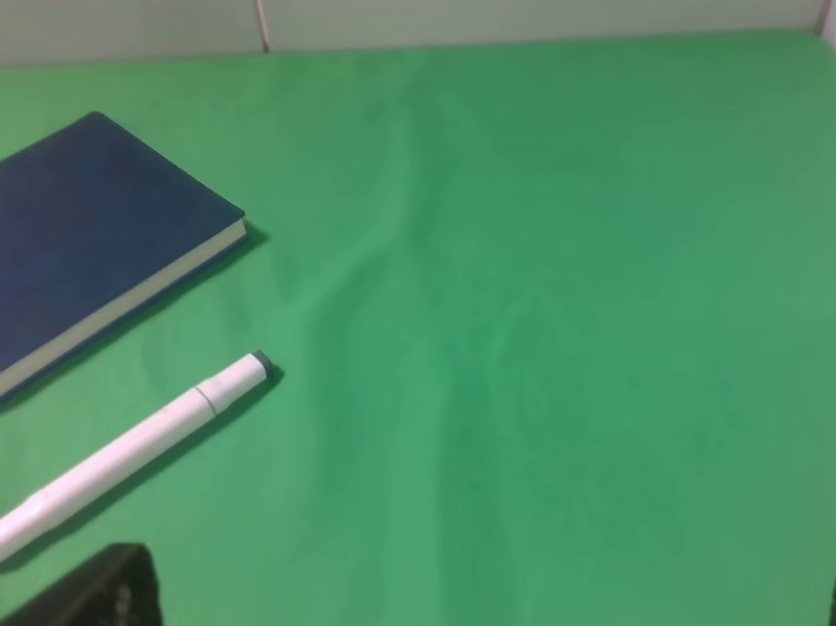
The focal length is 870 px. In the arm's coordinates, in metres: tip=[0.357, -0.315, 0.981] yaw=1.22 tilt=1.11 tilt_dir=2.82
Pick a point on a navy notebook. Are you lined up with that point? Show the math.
Navy notebook: pixel (105, 223)
Going straight down, the gripper lands: below the image
Offset right in the image ≈ -0.220 m
Offset up in the image ≈ 0.334 m
Image right, in the arm's axes = (cos(yaw), sin(yaw)) = (cos(1.22), sin(1.22)) = (0.344, 0.939)
Image up, in the arm's axes = (-sin(yaw), cos(yaw)) = (-0.939, 0.344)
Move = offset right · image right + offset up · image up = -0.220 · (0.344, 0.939) + 0.334 · (-0.939, 0.344) = (-0.389, -0.092) m
Goal = tip + move = (0.357, -0.315) + (-0.389, -0.092) = (-0.032, -0.407) m
Length of the move = √((-0.389)² + (-0.092)²) = 0.400 m
Lined up (within 0.02 m)? 0.400 ≥ 0.02, so no
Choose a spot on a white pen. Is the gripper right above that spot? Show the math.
White pen: pixel (76, 489)
Going straight down, the gripper lands: below the image
Offset right in the image ≈ -0.190 m
Offset up in the image ≈ 0.159 m
Image right, in the arm's axes = (cos(yaw), sin(yaw)) = (cos(1.22), sin(1.22)) = (0.344, 0.939)
Image up, in the arm's axes = (-sin(yaw), cos(yaw)) = (-0.939, 0.344)
Move = offset right · image right + offset up · image up = -0.190 · (0.344, 0.939) + 0.159 · (-0.939, 0.344) = (-0.215, -0.124) m
Goal = tip + move = (0.357, -0.315) + (-0.215, -0.124) = (0.142, -0.439) m
Length of the move = √((-0.215)² + (-0.124)²) = 0.248 m
Lined up (within 0.02 m)? 0.248 ≥ 0.02, so no
